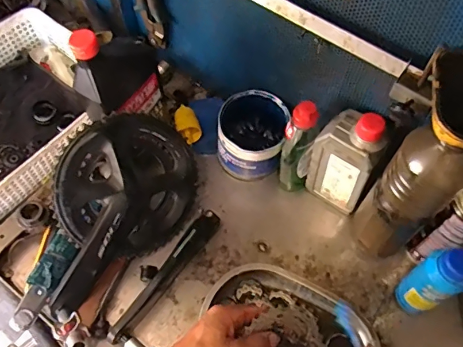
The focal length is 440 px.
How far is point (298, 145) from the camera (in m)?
0.59
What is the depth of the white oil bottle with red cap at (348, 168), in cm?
58.9
